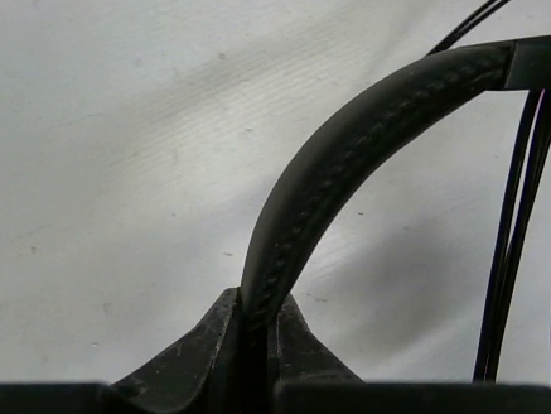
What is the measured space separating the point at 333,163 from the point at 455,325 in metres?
0.216

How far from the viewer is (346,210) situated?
26.7cm

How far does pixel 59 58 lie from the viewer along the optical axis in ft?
0.777

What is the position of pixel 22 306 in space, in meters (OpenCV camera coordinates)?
(-0.123, 0.048, 0.237)

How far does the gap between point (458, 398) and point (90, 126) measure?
237 millimetres

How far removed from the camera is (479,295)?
0.933ft

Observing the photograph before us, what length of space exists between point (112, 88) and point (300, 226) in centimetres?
17.0

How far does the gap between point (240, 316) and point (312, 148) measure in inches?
1.66

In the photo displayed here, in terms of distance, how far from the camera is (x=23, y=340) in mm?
237

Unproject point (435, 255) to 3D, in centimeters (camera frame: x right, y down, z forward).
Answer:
(9.1, 2.8, 27.8)

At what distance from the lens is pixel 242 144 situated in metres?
0.255

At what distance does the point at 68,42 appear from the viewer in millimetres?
237

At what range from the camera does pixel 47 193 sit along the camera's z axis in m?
0.238

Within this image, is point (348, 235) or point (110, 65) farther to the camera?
point (348, 235)

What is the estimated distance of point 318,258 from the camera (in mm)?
265

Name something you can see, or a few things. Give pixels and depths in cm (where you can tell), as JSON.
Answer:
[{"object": "cable strands", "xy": [516, 230]}, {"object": "stitched headband", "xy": [363, 141], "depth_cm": 10.3}]
